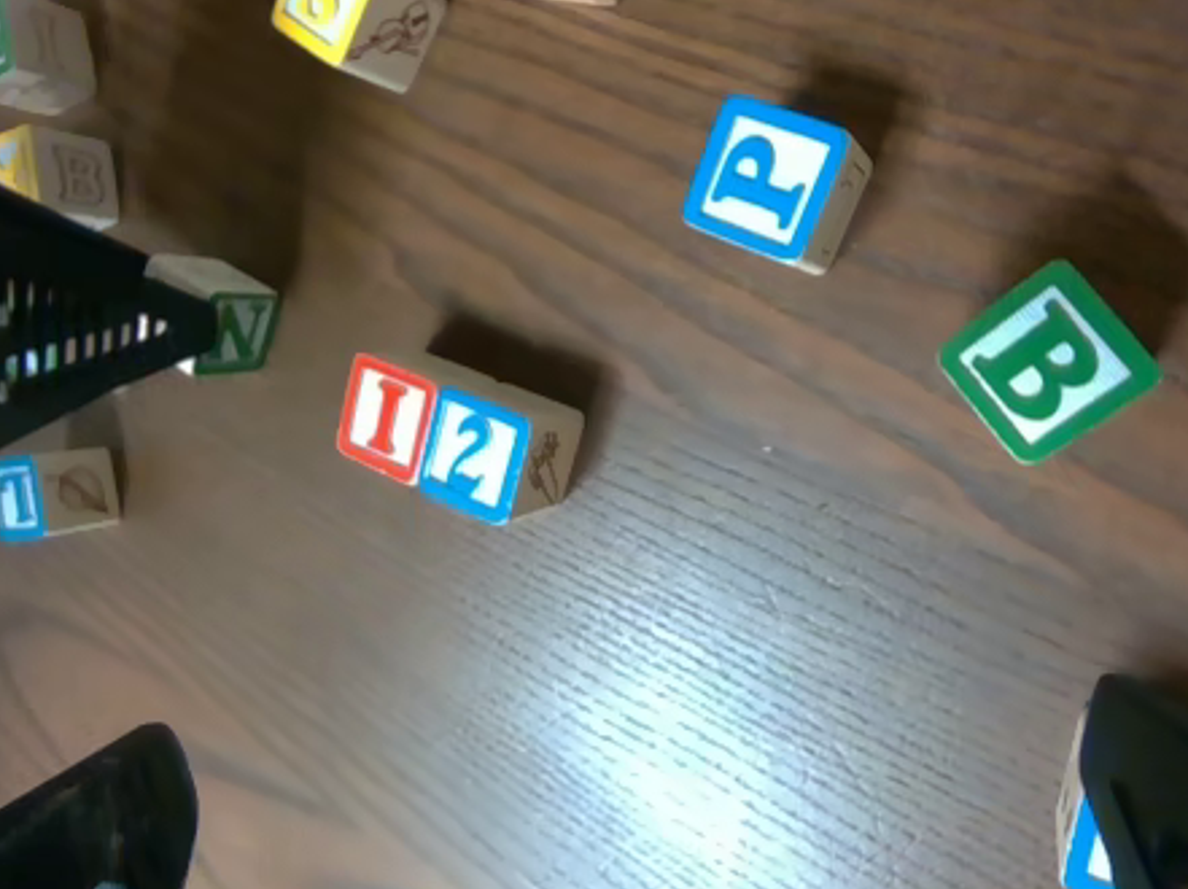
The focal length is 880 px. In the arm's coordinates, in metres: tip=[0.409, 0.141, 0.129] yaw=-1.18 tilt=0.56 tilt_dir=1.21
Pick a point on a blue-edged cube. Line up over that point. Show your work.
Blue-edged cube: at (785, 173)
Where the gripper would land: (843, 567)
Gap right in the image ≈ -0.007 m
Gap up in the image ≈ 0.090 m
Image right, in the arm's axes = (cos(yaw), sin(yaw)) = (cos(-1.18), sin(-1.18)) = (0.381, -0.925)
Image up, in the arm's axes = (-sin(yaw), cos(yaw)) = (0.925, 0.381)
Move = gap right × image right + gap up × image up = -0.007 × (0.381, -0.925) + 0.090 × (0.925, 0.381) = (0.081, 0.041) m
Target = tip + move = (0.409, 0.141) + (0.081, 0.041) = (0.490, 0.182) m
Length of the move = √(0.081² + 0.041²) = 0.091 m
Lined up already (within 0.02 m)? 0.091 ≥ 0.02, so no
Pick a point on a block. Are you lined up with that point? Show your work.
Block: at (1046, 365)
Where the gripper would land: (843, 567)
Gap right in the image ≈ 0.044 m
Gap up in the image ≈ 0.048 m
Image right, in the arm's axes = (cos(yaw), sin(yaw)) = (cos(-1.18), sin(-1.18)) = (0.381, -0.925)
Image up, in the arm's axes = (-sin(yaw), cos(yaw)) = (0.925, 0.381)
Move = gap right × image right + gap up × image up = 0.044 × (0.381, -0.925) + 0.048 × (0.925, 0.381) = (0.061, -0.022) m
Target = tip + move = (0.409, 0.141) + (0.061, -0.022) = (0.470, 0.119) m
Length of the move = √(0.061² + (-0.022)²) = 0.065 m
Lined up (within 0.02 m)? 0.065 ≥ 0.02, so no
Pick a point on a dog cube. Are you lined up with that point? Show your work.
Dog cube: at (22, 47)
Where the gripper would land: (843, 567)
Gap right in the image ≈ -0.273 m
Gap up in the image ≈ 0.163 m
Image right, in the arm's axes = (cos(yaw), sin(yaw)) = (cos(-1.18), sin(-1.18)) = (0.381, -0.925)
Image up, in the arm's axes = (-sin(yaw), cos(yaw)) = (0.925, 0.381)
Move = gap right × image right + gap up × image up = -0.273 × (0.381, -0.925) + 0.163 × (0.925, 0.381) = (0.047, 0.315) m
Target = tip + move = (0.409, 0.141) + (0.047, 0.315) = (0.456, 0.456) m
Length of the move = √(0.047² + 0.315²) = 0.318 m
Lined up (within 0.02 m)? 0.318 ≥ 0.02, so no
